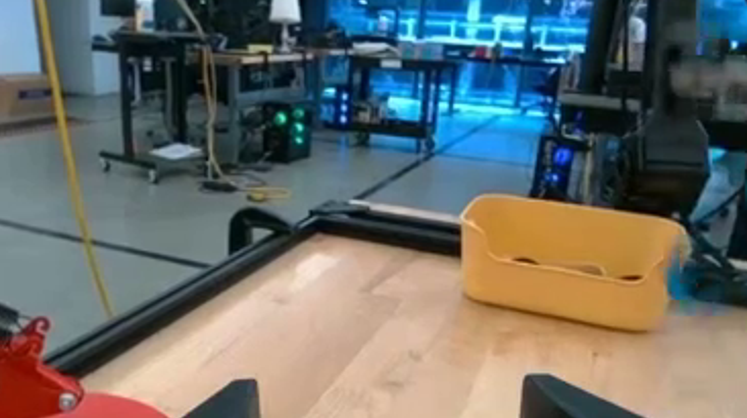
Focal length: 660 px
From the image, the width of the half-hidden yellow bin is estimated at 177 millimetres.
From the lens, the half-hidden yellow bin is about 708 millimetres away.
